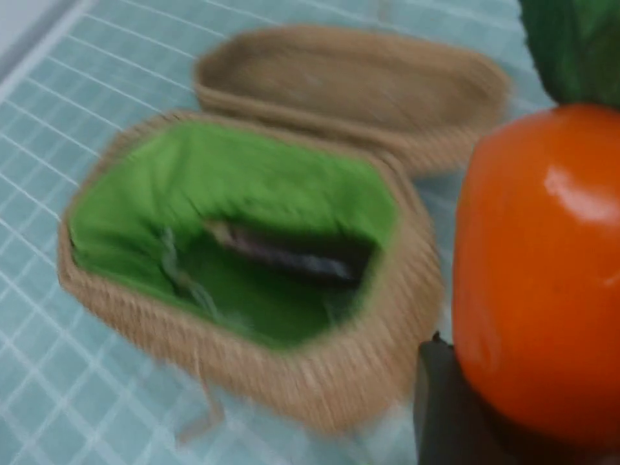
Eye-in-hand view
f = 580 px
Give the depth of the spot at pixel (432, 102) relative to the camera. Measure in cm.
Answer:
around 55.9 centimetres
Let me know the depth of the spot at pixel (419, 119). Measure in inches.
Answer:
around 21.9 inches
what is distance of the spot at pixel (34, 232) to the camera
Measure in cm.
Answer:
around 65.6 centimetres
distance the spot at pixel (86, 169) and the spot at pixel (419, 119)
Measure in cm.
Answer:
around 38.7 centimetres
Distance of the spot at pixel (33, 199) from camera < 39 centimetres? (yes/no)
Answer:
no
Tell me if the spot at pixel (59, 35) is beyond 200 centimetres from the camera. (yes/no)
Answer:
no
